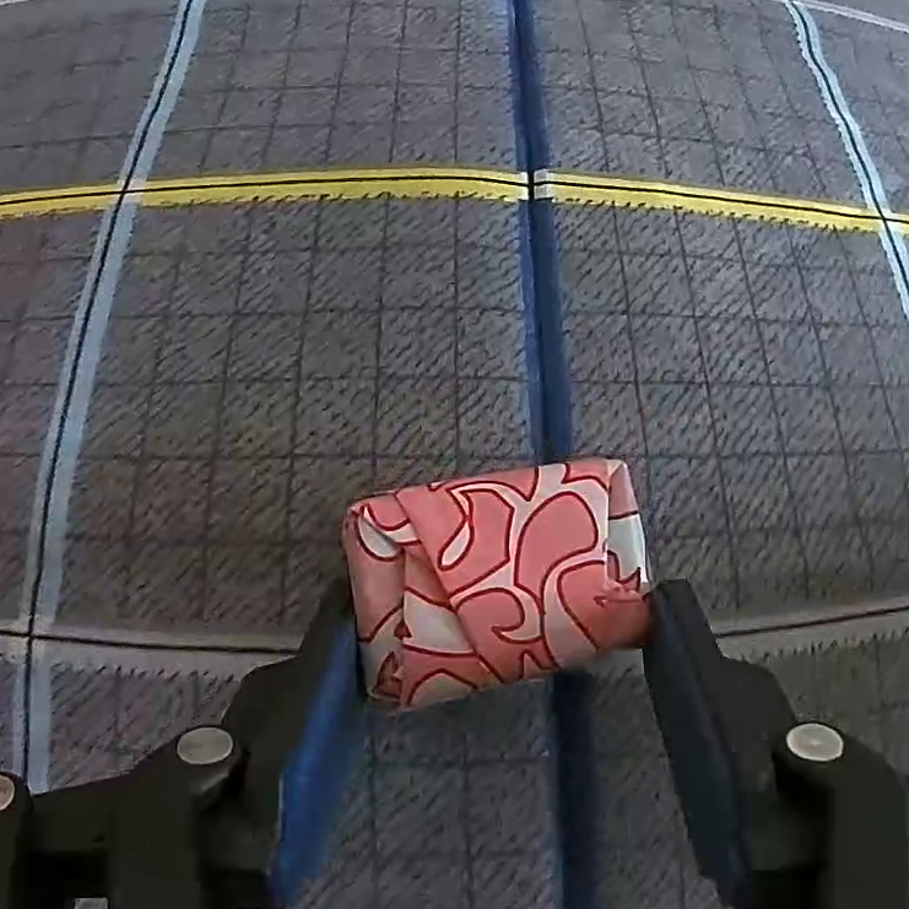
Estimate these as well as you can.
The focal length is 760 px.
Q1. Before I go further, how long is the pink patterned candy in inches? Leave out the unit.
A1. 1.7

Q2. Width across the pink patterned candy, please. (in inches) Leave out the unit.
A2. 1.2

Q3. Estimate the camera's range to the pink patterned candy. (in inches) Leave out the unit.
A3. 4.2

